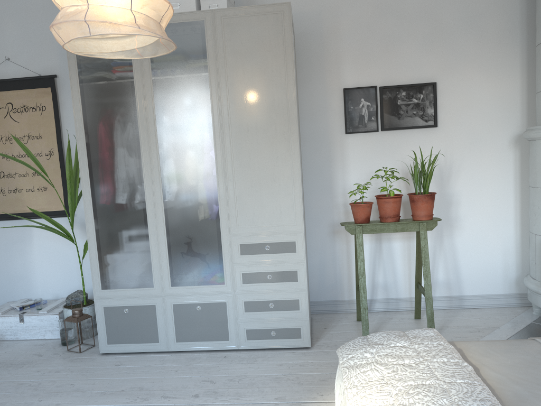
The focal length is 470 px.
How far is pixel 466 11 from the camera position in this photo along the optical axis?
343 cm

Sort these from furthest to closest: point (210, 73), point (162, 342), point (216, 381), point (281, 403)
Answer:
point (162, 342)
point (210, 73)
point (216, 381)
point (281, 403)

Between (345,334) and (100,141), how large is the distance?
411cm

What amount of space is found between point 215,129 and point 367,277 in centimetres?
171

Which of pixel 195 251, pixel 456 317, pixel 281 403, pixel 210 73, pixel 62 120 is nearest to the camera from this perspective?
pixel 281 403

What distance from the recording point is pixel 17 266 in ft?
13.0

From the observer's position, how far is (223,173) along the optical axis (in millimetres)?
2970

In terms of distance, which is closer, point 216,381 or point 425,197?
point 216,381

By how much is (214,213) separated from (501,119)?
3.01 meters

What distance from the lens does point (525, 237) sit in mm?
3585

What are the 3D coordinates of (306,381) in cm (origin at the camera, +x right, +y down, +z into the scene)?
(20, 95, 262)

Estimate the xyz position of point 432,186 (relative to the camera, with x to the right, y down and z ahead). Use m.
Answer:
(1.24, -0.19, 3.60)

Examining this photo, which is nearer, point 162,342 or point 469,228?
point 162,342

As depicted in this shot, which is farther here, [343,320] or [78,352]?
[343,320]

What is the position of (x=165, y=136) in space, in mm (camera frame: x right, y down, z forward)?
(-1260, -902, 5602)

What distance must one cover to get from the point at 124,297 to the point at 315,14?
2474 millimetres

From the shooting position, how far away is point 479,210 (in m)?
3.59

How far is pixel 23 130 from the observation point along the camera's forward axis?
3.78m

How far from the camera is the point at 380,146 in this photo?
360 centimetres

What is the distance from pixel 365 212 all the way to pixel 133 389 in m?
1.80

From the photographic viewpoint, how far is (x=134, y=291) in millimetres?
3114

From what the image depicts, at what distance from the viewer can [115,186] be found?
572 centimetres

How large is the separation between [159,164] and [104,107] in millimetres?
3533
